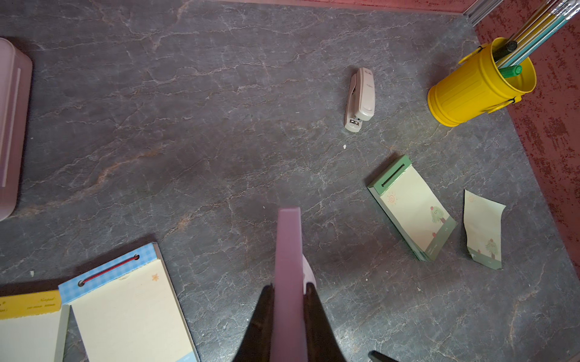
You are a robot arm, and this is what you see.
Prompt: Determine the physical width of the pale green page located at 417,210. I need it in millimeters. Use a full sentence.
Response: A grasp on the pale green page located at 417,210 requires a jaw opening of about 104 mm.

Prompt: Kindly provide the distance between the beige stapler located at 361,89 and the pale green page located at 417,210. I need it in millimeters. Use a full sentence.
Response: The real-world distance between the beige stapler located at 361,89 and the pale green page located at 417,210 is approximately 211 mm.

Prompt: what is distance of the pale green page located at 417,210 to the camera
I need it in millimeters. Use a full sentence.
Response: From the viewpoint of this photo, the pale green page located at 417,210 is 342 mm away.

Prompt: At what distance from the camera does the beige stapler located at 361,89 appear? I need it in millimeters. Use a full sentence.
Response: The beige stapler located at 361,89 lies at roughly 336 mm from the camera.

